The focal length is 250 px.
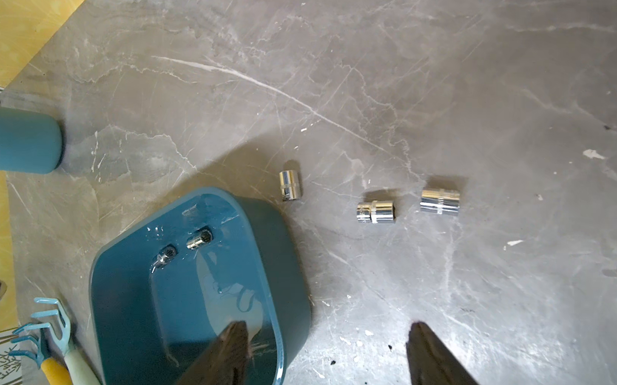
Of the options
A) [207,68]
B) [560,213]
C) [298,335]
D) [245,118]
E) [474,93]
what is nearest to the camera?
[560,213]

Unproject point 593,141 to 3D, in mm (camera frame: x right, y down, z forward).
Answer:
(178, -30, 151)

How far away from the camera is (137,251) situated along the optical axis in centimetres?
31.0

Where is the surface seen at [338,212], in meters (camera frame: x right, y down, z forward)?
(0.027, 0.017, 0.229)

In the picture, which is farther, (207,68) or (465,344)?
(207,68)

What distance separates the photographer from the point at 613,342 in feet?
0.480

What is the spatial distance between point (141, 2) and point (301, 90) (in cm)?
31.0

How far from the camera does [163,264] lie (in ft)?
1.064

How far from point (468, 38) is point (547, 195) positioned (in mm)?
118

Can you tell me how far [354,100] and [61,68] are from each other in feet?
1.857

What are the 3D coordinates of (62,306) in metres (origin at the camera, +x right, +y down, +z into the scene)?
(-0.422, 0.182, 0.458)

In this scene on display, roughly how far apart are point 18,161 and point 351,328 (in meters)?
0.568

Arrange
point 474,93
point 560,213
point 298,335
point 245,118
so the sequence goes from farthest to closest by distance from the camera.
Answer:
point 245,118
point 298,335
point 474,93
point 560,213

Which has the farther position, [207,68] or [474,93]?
[207,68]

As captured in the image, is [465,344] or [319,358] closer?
[465,344]

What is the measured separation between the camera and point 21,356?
525 millimetres

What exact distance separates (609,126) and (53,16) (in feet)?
2.477

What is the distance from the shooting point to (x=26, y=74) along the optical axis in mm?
547

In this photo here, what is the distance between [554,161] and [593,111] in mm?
34

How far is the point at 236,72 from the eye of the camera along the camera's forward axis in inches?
11.33

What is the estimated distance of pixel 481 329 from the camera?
0.178 m

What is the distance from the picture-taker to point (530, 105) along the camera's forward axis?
16.6cm

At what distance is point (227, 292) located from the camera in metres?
0.287
